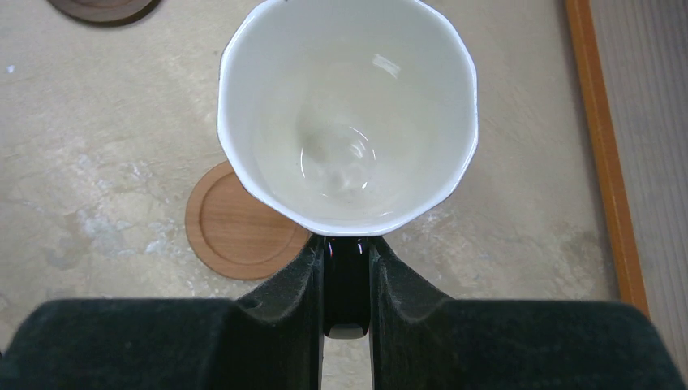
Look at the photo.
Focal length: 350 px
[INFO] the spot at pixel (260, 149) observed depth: 12.3 cm
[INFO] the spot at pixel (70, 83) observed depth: 25.1 cm
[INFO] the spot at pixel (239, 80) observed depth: 11.1 cm
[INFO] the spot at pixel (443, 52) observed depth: 11.7 cm
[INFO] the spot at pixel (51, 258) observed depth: 23.8 cm
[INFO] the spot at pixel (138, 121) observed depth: 25.6 cm
